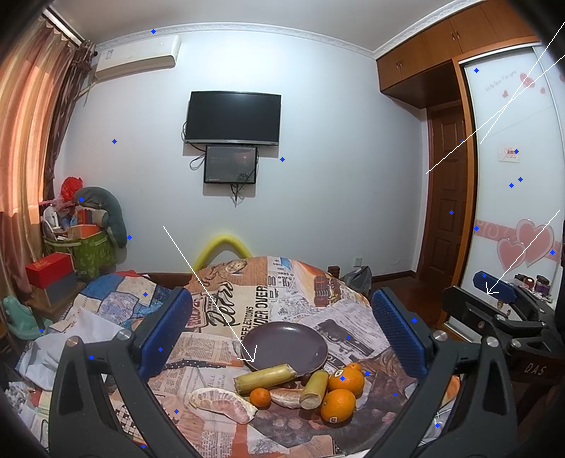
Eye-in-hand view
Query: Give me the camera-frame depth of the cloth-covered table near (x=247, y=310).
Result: 656 millimetres
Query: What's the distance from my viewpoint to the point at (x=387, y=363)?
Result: 395 millimetres
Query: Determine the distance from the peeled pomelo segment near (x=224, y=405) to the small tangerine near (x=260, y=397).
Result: 63 millimetres
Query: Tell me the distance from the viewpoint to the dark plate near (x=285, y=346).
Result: 460 millimetres
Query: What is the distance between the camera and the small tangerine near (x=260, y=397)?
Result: 278 millimetres
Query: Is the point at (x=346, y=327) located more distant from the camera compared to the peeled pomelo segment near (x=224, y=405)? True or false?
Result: true
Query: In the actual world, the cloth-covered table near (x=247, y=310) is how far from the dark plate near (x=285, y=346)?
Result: 229 millimetres
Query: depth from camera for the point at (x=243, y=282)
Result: 811 millimetres
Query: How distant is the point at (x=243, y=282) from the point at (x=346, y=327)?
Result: 432 millimetres
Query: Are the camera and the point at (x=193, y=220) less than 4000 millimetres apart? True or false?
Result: true
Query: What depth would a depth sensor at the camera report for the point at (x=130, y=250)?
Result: 1518 millimetres
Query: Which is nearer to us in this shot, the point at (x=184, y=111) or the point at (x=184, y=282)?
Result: the point at (x=184, y=282)
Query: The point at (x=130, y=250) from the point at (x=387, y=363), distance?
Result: 1924 millimetres
